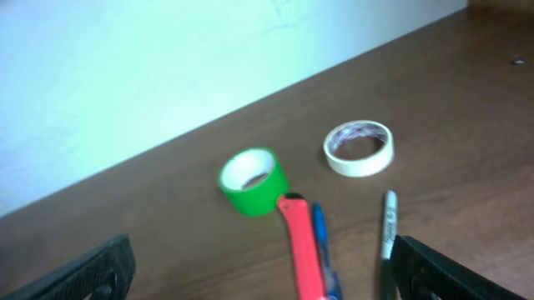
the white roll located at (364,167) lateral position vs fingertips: 5 inches to the right.
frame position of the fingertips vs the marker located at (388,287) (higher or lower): Higher.
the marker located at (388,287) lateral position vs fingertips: 4 inches to the right.
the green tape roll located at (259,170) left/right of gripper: Left.
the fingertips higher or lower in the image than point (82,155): Lower.
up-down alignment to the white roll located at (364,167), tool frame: 4 inches down.
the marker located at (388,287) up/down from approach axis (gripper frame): 6 inches down.
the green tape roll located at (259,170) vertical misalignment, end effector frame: 5 inches down.
